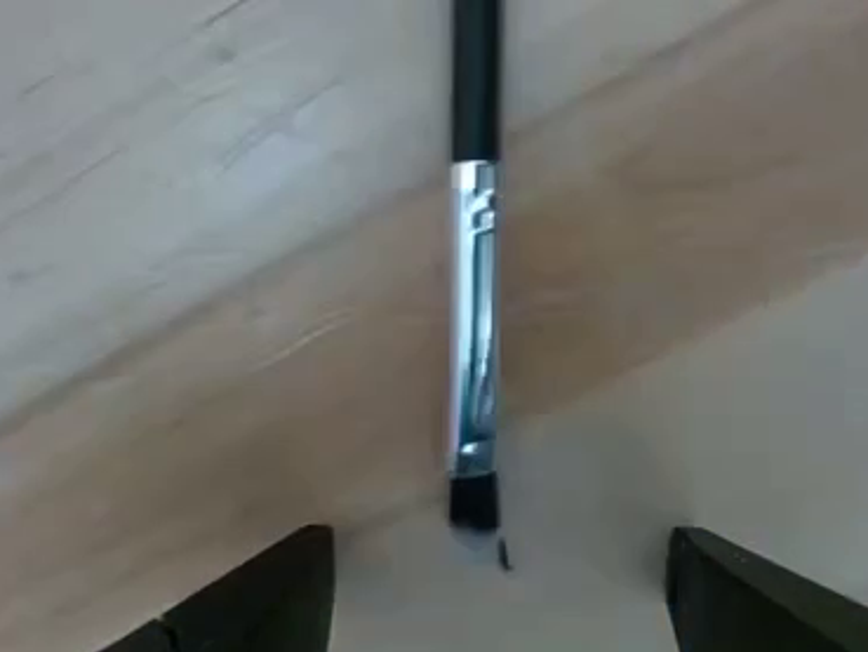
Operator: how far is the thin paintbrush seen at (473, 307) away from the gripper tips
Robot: 36 millimetres.
